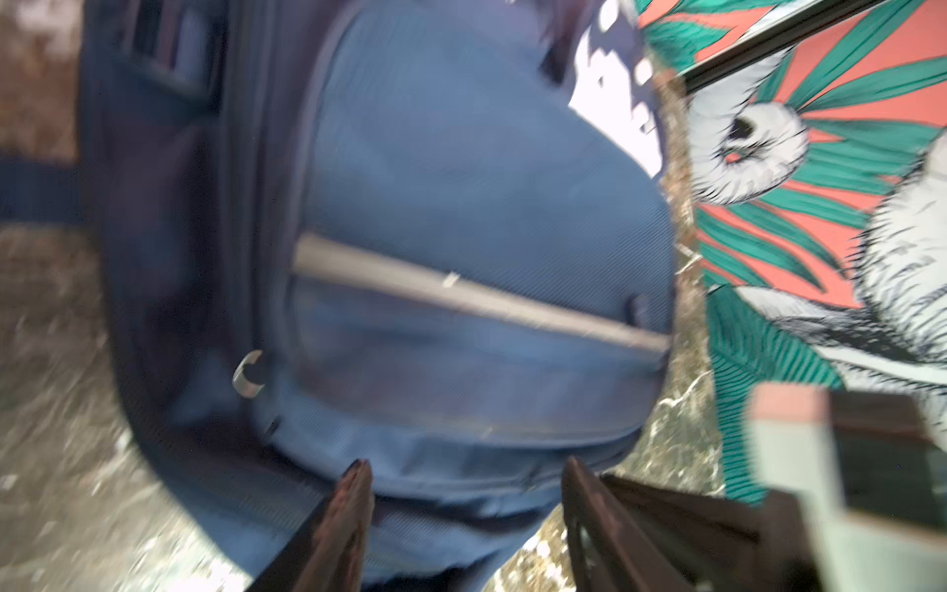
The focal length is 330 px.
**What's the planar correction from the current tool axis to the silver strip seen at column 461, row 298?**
In the tool frame, pointing the fingers straight at the silver strip seen at column 461, row 298 calls for a shift of 0.2 centimetres to the left and 2.2 centimetres up.

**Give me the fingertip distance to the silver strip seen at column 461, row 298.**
The fingertips are 6.3 centimetres from the silver strip seen at column 461, row 298.

